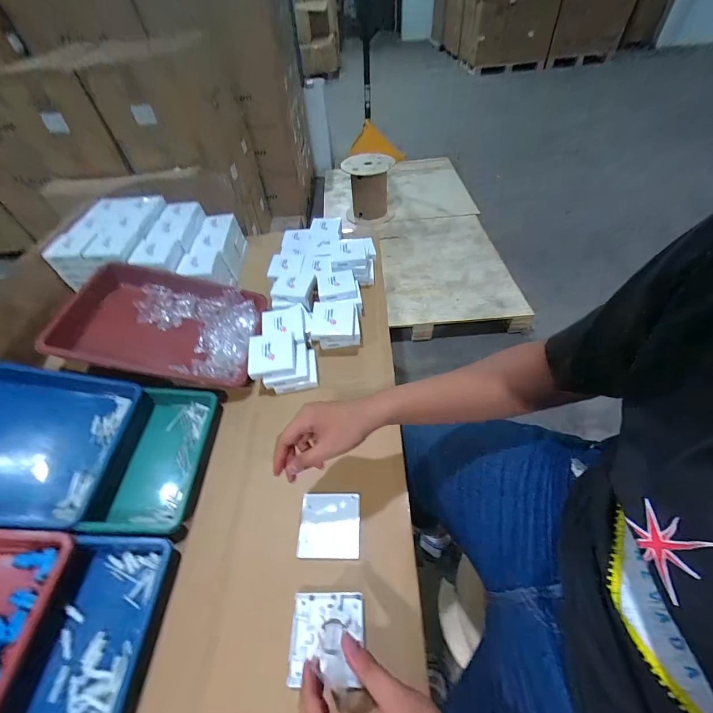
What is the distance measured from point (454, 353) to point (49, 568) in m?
1.651

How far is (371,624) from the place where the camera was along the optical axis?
0.406m

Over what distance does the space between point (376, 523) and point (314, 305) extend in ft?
1.440

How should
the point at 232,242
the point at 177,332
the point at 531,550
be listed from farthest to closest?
1. the point at 232,242
2. the point at 177,332
3. the point at 531,550

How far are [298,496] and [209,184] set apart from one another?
5.168 feet

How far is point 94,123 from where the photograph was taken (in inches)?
44.98

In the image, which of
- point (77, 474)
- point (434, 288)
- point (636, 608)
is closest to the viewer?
point (636, 608)

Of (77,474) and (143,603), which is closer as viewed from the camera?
(143,603)

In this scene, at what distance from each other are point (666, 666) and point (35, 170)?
2059 mm

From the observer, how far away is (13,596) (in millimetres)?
402

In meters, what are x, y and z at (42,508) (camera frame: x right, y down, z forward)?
(-0.451, 0.218, 0.465)

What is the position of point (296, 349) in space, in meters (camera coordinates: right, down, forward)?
(-0.120, -0.013, 0.651)

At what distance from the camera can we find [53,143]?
1.203 metres

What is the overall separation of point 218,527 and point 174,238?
0.638 meters

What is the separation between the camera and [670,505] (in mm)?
237

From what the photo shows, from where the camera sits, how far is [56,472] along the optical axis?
0.498 m

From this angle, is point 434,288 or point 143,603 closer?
point 143,603

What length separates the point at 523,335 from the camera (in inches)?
68.81

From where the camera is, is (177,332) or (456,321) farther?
(456,321)

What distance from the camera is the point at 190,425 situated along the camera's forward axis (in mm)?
600

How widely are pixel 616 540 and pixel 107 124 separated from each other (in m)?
1.711

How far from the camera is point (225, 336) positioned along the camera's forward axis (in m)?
0.697

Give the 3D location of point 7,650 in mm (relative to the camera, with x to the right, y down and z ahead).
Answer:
(-407, 342, 378)
